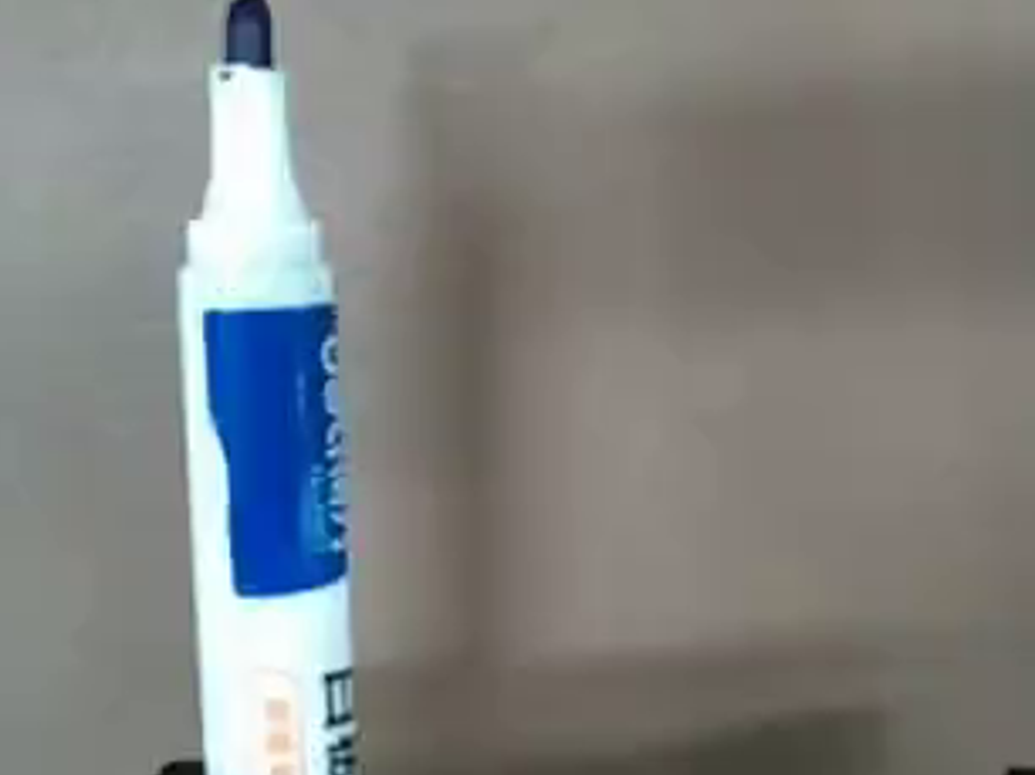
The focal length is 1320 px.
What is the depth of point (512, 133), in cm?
16.3
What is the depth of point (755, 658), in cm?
17.2
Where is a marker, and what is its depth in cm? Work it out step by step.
Pixel: (258, 292)
Edges: (195, 579), (347, 571)
Size in pixels = √((347 - 195)² + (579 - 571)²) = 152 px
Actual size ≈ 1.4 cm
Distance = focal length × actual size / size in pixels = 1320 × 1.4 / 152 = 12.2 cm
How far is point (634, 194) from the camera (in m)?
0.164
